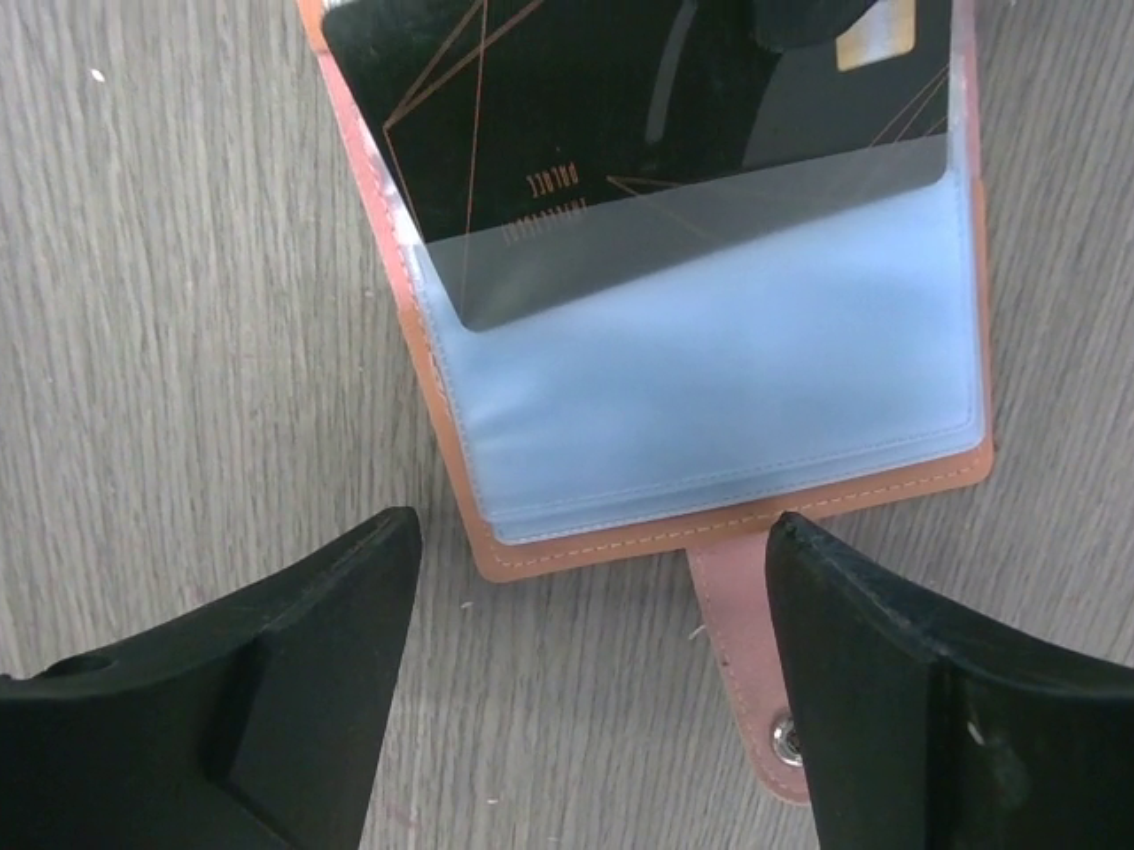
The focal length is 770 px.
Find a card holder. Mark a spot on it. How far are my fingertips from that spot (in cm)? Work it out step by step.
Where the fingertips would meet: at (586, 527), depth ≈ 14.9 cm
Card holder: at (750, 388), depth ≈ 13.8 cm
Forward = object depth − fingertip depth = 13.8 − 14.9 = -1.1 cm
Right of the fingertips ≈ 3.0 cm
Down from the fingertips ≈ -2.6 cm
Straight-line distance = √(forward² + right² + down²) = √((-1.1)² + 3.0² + (-2.6)²) = 4.1 cm
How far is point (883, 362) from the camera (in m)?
0.137
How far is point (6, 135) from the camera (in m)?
0.126
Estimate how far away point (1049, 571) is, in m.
0.164
